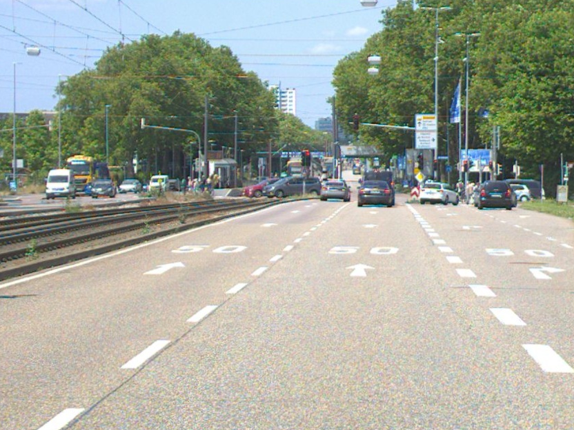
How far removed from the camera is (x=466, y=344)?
21.7 meters

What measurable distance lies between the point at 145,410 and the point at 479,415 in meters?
2.17

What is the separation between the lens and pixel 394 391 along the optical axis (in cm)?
1688

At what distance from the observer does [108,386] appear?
56.3 feet

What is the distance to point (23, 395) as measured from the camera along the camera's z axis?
1641cm

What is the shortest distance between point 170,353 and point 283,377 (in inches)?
84.9

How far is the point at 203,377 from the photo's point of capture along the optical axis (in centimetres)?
1786

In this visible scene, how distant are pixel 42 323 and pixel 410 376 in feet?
21.9

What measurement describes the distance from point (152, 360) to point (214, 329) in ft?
13.3

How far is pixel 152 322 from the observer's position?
24.3m

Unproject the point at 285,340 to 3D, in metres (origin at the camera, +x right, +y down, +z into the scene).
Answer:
(-0.01, 1.16, 22.12)

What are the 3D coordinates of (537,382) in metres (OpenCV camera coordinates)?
(1.87, 1.25, 17.67)

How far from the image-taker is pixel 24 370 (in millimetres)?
18328

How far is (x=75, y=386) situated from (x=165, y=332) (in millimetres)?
5871

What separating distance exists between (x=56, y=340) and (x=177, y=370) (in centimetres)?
342

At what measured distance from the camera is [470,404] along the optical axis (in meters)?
16.2

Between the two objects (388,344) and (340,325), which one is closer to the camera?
(388,344)

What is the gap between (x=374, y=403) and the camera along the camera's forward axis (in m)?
16.1

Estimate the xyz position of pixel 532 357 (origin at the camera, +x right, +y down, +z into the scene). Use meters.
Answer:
(2.10, 1.21, 20.06)
